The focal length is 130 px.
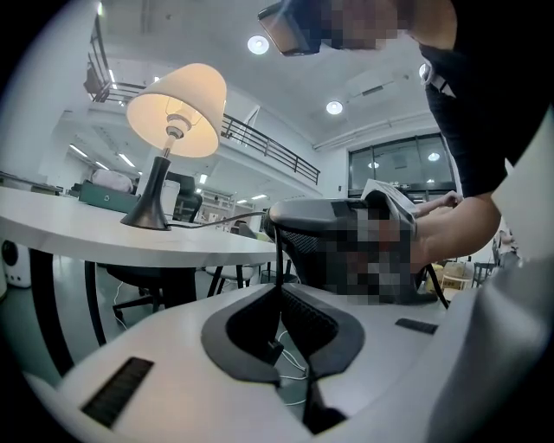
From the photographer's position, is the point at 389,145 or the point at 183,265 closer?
the point at 183,265

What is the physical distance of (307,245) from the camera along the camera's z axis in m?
0.12

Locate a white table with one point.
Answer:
(94, 235)

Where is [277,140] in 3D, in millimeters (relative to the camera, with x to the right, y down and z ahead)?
(-10, -2665, 3894)

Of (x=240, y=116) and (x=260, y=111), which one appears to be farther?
(x=240, y=116)

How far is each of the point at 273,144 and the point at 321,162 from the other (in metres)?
2.29

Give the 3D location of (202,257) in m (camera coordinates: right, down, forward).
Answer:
(-0.072, 0.035, 0.114)

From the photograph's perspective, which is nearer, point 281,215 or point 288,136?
point 281,215

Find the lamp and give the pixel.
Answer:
(177, 107)

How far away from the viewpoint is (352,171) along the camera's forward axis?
14.108 ft

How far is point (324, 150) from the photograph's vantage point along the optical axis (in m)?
4.96

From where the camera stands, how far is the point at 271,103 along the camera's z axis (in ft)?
11.48

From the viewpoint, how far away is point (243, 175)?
150.11 inches

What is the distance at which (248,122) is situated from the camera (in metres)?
3.75

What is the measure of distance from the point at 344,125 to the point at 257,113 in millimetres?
3213

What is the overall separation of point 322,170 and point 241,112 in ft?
12.64

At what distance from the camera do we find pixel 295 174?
4.08 metres

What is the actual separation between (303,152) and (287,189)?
164.9 centimetres

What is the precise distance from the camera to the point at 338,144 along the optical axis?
4345 mm
